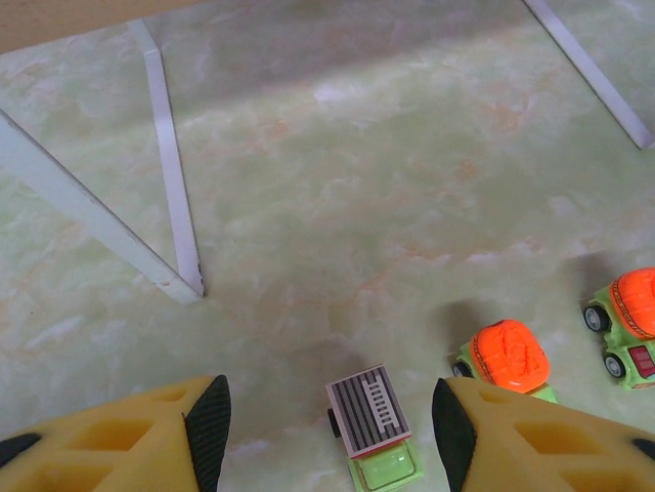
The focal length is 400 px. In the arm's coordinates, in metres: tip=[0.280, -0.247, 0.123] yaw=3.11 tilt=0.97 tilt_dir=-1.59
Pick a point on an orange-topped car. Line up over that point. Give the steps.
Orange-topped car: at (619, 312)
Going straight down, the gripper lands at: (337, 401)
Gap right in the image ≈ 0.126 m
Gap up in the image ≈ 0.039 m
Image right, in the arm's axes = (cos(yaw), sin(yaw)) = (cos(3.11), sin(3.11)) = (-1.000, 0.032)
Image up, in the arm's axes = (-sin(yaw), cos(yaw)) = (-0.032, -1.000)
Move = gap right × image right + gap up × image up = 0.126 × (-1.000, 0.032) + 0.039 × (-0.032, -1.000) = (-0.127, -0.035) m
New position = tip + move = (0.280, -0.247) + (-0.127, -0.035) = (0.153, -0.282) m
Length of the move = √((-0.127)² + (-0.035)²) = 0.132 m
Lined up before the move (within 0.02 m)? 0.132 ≥ 0.02, so no
